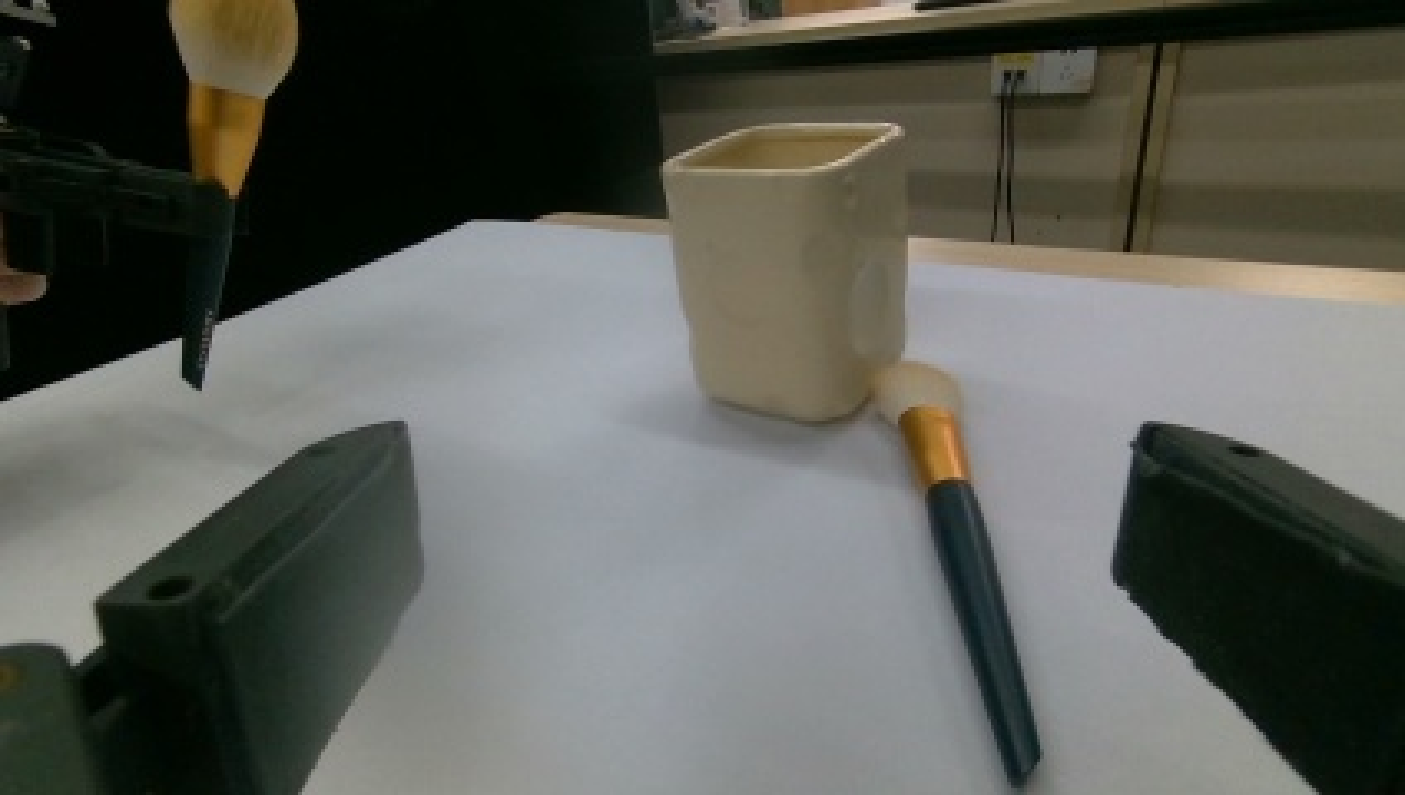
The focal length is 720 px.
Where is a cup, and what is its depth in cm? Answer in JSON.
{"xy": [786, 190], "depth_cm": 25.3}
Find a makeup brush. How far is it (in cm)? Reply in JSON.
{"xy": [916, 389], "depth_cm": 28.7}
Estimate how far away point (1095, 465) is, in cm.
25.8
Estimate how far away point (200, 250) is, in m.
0.318
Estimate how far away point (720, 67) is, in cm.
128.6
